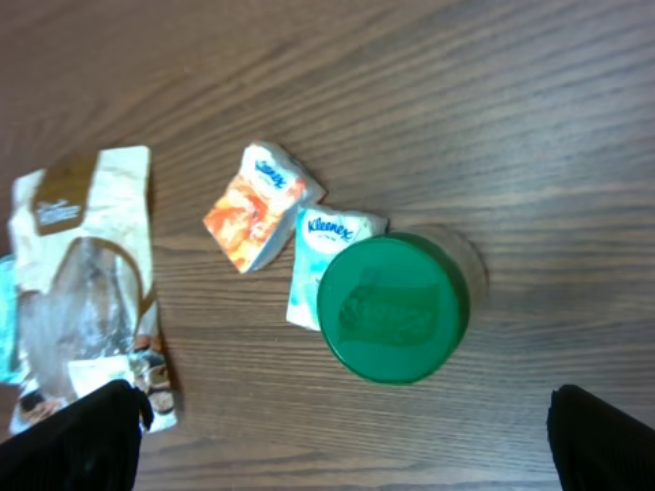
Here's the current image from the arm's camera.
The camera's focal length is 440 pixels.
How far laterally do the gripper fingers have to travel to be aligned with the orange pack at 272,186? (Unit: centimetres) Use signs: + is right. -5.2
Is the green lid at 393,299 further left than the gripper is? no
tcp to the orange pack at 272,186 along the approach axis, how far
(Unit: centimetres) 18.8
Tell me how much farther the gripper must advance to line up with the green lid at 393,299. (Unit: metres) 0.091
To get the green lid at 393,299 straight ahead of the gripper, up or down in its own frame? down
